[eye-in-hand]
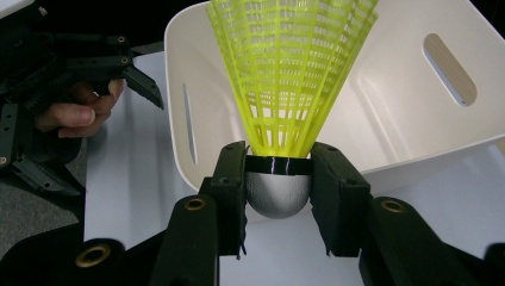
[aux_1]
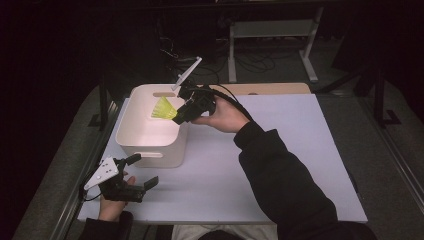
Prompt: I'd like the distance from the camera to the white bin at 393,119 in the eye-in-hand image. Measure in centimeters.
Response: 32.6 centimeters

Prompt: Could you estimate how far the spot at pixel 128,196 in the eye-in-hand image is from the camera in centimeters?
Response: 31.2 centimeters

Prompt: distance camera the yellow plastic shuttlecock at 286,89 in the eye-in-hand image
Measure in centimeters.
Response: 8.1 centimeters

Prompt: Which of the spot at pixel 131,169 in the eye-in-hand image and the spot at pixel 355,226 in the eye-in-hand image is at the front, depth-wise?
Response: the spot at pixel 355,226 in the eye-in-hand image

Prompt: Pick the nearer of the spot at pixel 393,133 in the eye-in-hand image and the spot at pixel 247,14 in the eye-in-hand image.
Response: the spot at pixel 247,14 in the eye-in-hand image

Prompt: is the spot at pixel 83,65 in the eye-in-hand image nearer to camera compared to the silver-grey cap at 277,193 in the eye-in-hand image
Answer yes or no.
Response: no

